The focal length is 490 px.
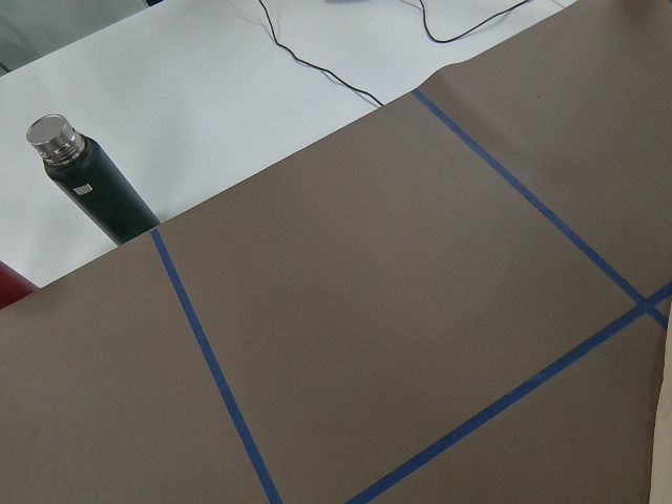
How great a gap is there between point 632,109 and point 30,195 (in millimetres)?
940

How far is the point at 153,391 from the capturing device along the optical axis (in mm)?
512

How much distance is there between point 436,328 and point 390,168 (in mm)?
221

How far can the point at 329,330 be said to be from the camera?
0.519 meters

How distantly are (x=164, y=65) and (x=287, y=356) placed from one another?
73.1 centimetres

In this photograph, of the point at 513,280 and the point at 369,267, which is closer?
the point at 513,280

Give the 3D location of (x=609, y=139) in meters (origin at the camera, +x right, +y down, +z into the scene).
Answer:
(0.333, -0.141, 0.595)

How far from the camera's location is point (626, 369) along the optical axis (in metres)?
0.456

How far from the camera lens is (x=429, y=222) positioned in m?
0.571

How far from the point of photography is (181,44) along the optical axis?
39.37 inches

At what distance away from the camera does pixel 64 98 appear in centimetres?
97.0

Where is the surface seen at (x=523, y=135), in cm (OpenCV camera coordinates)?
(23.5, -15.0, 61.5)

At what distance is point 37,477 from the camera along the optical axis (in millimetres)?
483

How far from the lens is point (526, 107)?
64.0 centimetres

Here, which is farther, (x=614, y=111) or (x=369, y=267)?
(x=614, y=111)

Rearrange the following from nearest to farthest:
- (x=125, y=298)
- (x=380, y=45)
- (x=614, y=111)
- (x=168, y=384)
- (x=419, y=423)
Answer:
1. (x=419, y=423)
2. (x=168, y=384)
3. (x=125, y=298)
4. (x=614, y=111)
5. (x=380, y=45)

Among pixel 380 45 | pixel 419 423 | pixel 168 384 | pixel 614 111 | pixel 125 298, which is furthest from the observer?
pixel 380 45

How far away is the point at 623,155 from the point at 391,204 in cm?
28.1

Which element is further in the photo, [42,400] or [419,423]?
[42,400]

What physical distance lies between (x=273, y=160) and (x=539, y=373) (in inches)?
20.60

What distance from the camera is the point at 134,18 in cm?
107.8

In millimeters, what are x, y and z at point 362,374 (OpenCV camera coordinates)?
(26, 120, 490)

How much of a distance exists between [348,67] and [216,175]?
1.037ft
